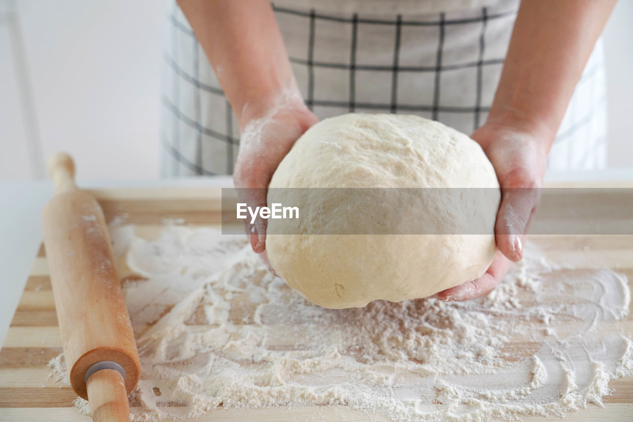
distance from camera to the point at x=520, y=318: 69.3 cm
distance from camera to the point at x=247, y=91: 73.2 cm
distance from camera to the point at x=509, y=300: 71.7 cm
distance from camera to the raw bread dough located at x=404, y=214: 58.0 cm
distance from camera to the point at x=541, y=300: 71.7 cm
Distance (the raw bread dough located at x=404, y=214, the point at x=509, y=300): 20.2 cm
